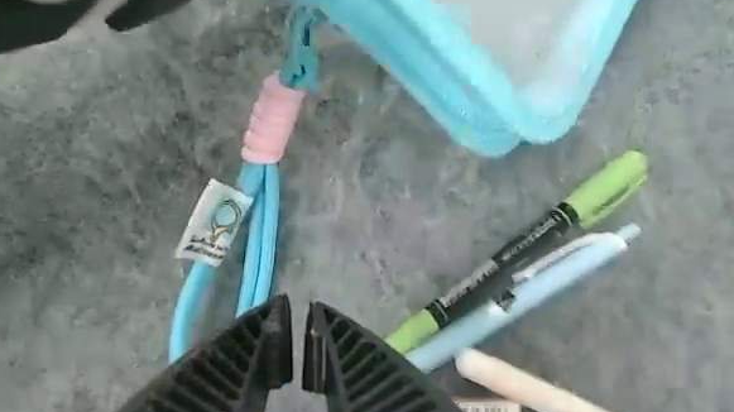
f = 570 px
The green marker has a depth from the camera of 9 inches.
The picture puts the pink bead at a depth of 8 inches.
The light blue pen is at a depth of 9 inches.
